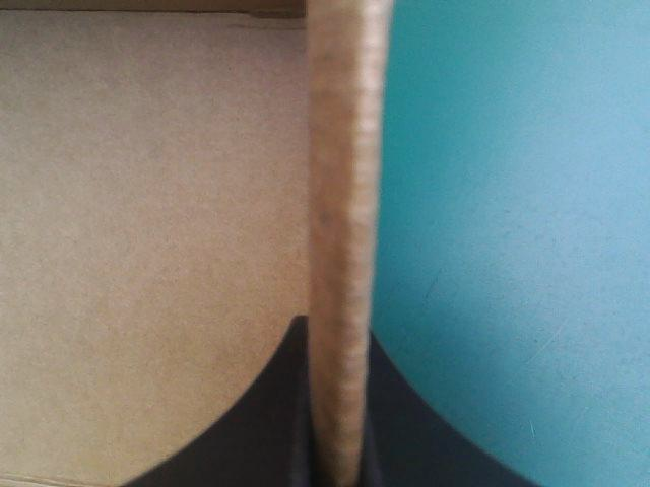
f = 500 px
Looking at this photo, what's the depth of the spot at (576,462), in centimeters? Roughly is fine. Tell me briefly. The spot at (576,462) sits 32 centimeters from the camera.
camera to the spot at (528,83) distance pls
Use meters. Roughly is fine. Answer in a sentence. The camera sees the spot at (528,83) at a depth of 0.41 meters.
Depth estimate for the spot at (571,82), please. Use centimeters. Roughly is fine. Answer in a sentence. From where the picture was taken, the spot at (571,82) is about 40 centimeters away.
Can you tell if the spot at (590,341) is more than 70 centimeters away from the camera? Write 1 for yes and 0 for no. 0
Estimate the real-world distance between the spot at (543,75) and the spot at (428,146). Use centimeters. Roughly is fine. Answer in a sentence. As the crow flies, the spot at (543,75) to the spot at (428,146) is 11 centimeters.
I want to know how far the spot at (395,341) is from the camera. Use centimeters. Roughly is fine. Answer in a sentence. The z-distance from the camera to the spot at (395,341) is 38 centimeters.
